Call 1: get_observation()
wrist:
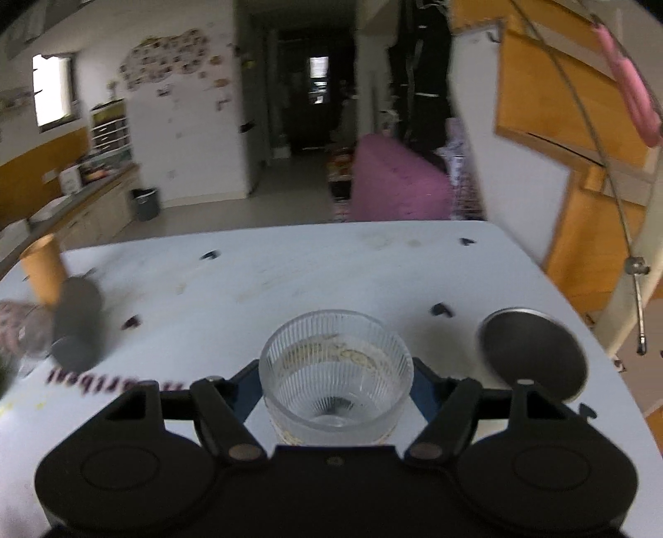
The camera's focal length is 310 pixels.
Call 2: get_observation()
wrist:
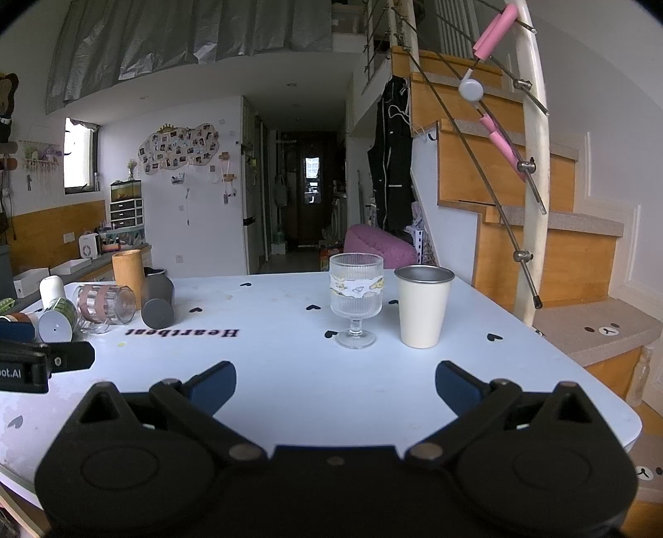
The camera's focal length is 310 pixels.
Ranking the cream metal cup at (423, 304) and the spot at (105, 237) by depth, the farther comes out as the spot at (105, 237).
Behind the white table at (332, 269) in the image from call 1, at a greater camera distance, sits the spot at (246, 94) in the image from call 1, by 1886 mm.
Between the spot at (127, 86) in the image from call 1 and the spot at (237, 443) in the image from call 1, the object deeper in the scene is the spot at (127, 86) in the image from call 1.
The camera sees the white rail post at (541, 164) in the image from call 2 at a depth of 426 mm.
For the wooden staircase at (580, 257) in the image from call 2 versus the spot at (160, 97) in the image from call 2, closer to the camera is the wooden staircase at (580, 257) in the image from call 2.
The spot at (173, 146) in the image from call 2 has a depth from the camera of 2486 mm.
